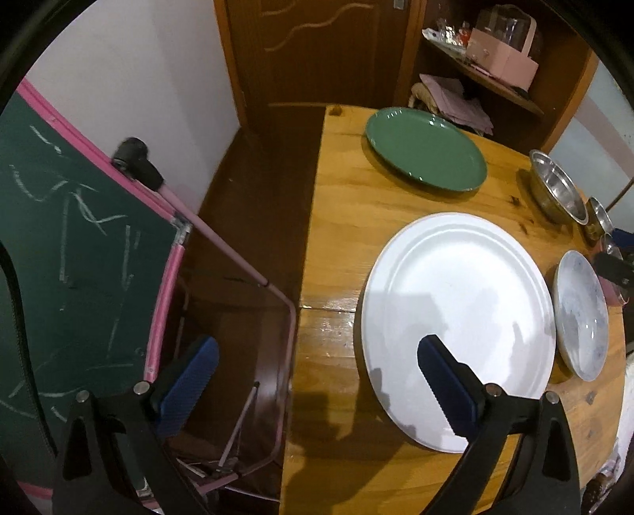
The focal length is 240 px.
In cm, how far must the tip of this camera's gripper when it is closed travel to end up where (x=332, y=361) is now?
6.5

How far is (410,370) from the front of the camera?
0.17 meters

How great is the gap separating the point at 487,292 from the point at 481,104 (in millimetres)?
1084

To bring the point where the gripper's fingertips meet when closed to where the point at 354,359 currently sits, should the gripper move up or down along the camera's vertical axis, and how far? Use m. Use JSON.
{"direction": "down", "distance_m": 0.037}

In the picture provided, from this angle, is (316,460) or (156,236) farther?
(156,236)

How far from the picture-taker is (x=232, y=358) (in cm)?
79.3

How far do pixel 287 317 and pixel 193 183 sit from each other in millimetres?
667

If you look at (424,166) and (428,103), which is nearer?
(424,166)

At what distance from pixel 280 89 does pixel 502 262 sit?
1.29 meters

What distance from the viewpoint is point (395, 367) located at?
0.17 metres

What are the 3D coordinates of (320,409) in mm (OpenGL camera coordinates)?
(4, -108, -166)

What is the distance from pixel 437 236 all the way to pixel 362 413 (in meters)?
0.17

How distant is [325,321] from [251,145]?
133.0cm

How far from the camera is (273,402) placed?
2.415 ft

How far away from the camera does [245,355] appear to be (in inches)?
31.36

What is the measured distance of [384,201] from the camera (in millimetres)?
243

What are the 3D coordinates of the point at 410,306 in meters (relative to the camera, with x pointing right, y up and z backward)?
(0.081, -0.032, -0.195)

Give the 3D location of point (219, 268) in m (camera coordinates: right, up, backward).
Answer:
(-0.383, 0.001, -0.929)

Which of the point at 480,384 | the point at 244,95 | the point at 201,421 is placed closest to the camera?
the point at 480,384

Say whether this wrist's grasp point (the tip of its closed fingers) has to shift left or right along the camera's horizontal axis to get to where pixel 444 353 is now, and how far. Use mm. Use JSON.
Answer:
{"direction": "right", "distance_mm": 54}

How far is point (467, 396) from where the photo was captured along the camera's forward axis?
63mm

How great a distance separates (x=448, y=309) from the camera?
194 millimetres

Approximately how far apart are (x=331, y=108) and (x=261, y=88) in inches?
40.33

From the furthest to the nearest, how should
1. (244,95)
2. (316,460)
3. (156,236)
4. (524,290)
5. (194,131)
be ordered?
(244,95), (194,131), (156,236), (524,290), (316,460)

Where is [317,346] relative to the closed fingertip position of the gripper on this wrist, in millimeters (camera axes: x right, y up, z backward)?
(2, -26, -56)

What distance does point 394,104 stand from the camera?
1.02 metres

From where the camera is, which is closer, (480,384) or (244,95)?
(480,384)
